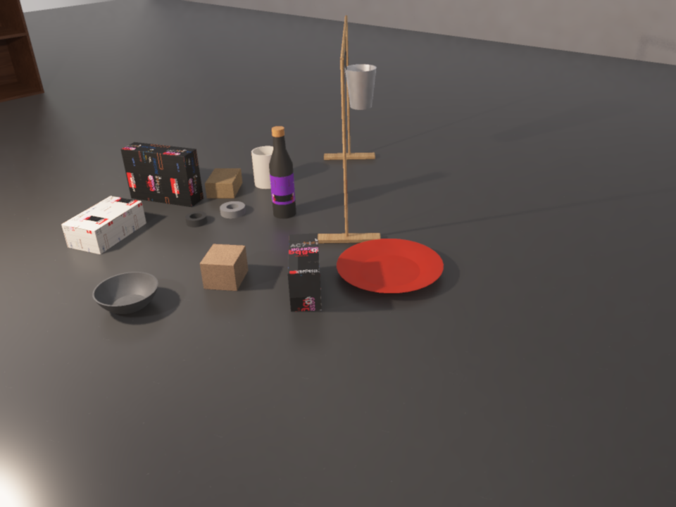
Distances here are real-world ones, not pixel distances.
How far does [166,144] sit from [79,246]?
74.5 cm

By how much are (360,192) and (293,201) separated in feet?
0.746

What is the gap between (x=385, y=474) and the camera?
873 mm

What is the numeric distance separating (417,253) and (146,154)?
0.778 metres

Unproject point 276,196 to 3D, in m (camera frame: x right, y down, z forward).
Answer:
(-0.156, -0.144, 1.565)

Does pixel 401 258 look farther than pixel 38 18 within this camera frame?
No

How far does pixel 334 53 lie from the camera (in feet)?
10.871

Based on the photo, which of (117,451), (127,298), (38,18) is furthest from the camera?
(38,18)

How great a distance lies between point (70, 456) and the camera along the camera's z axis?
92.0 centimetres

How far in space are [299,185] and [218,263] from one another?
558mm

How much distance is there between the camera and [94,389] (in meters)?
1.048

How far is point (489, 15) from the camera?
134.43 inches

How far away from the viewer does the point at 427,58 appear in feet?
10.264

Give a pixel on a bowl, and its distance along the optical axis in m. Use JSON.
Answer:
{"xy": [126, 292], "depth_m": 1.293}

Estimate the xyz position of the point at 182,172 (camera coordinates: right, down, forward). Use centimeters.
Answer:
(-40.8, -21.4, 162.3)

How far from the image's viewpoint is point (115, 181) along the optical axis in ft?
6.059

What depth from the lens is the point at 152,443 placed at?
93.7cm

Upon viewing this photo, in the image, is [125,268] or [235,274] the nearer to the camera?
[235,274]
